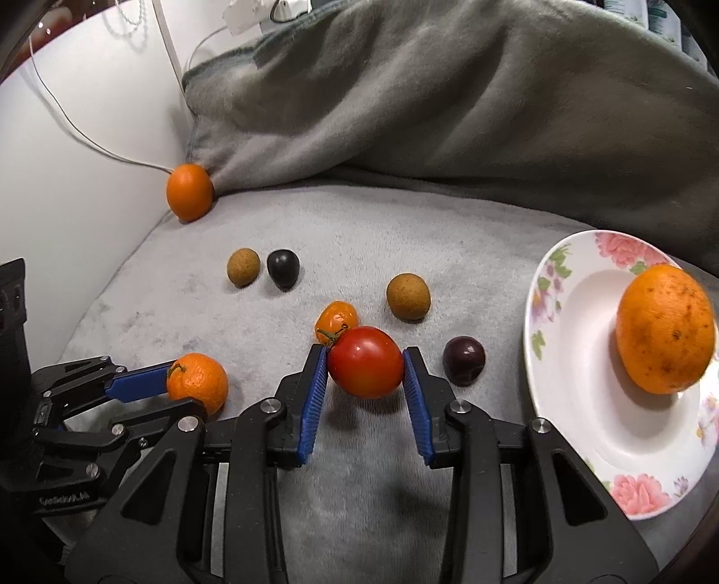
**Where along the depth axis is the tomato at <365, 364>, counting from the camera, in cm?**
About 10.5 centimeters

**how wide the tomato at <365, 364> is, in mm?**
About 31 millimeters

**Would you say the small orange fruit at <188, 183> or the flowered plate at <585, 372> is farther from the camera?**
The small orange fruit

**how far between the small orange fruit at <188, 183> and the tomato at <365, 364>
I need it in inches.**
About 12.3 inches

